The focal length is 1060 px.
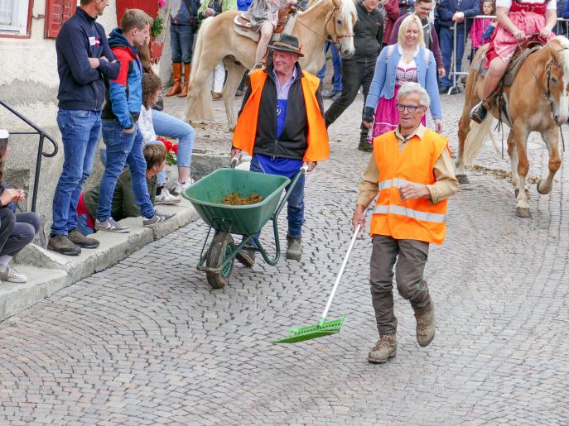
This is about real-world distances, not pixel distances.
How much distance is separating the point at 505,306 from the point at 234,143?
283 centimetres

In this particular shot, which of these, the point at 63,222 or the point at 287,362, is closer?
the point at 287,362

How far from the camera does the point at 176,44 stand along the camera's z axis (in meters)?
20.1

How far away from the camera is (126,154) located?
32.0 ft

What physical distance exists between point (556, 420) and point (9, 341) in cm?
379

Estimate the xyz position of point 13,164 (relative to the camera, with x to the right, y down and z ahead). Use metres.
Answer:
(-2.94, -0.53, 11.47)

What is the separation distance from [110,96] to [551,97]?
17.3 ft

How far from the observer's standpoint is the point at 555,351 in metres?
8.14

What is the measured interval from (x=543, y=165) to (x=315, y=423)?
9356 mm

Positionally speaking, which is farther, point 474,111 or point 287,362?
point 474,111

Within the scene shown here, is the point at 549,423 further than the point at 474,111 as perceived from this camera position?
No

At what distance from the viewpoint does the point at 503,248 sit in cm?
1105

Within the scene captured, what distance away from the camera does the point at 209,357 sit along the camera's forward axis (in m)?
7.53

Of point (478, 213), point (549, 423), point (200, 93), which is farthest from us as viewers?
point (200, 93)

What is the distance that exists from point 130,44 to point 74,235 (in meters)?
1.88

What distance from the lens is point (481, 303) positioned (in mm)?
9240

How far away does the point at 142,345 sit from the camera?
764cm

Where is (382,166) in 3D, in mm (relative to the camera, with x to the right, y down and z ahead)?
(704, -334, 7642)

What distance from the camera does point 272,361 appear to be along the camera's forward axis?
7578 millimetres

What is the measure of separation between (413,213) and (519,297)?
96.5 inches

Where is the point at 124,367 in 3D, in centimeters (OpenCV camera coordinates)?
(-109, 106, 721)

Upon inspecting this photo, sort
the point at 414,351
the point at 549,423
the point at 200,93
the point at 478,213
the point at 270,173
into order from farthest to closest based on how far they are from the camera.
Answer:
the point at 200,93
the point at 478,213
the point at 270,173
the point at 414,351
the point at 549,423

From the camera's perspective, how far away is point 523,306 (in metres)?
9.25
